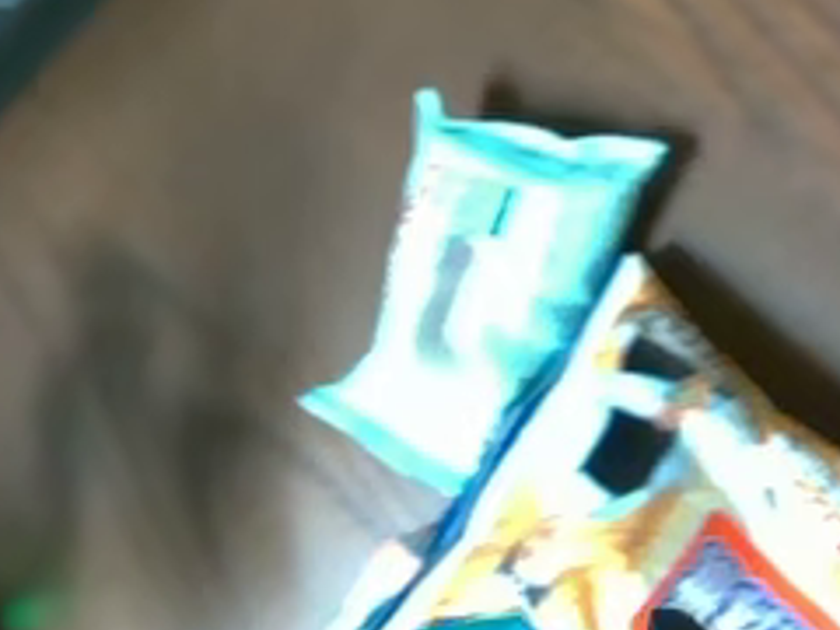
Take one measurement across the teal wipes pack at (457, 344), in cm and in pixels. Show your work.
Physical span ~ 11.8 cm
Edges: (408, 474), (538, 131)
Apparent span = sqrt((538 - 408)**2 + (474 - 131)**2) = 367 px
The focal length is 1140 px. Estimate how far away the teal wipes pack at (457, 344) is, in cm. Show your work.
Depth = focal length * physical span / apparent span = 1140 * 11.8 / 367 = 36.7 cm
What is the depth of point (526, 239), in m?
0.346
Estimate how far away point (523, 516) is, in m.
0.338
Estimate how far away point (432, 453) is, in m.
0.368
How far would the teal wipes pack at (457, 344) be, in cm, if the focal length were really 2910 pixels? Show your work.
Depth = focal length * physical span / apparent span = 2910 * 11.8 / 367 = 93.6 cm
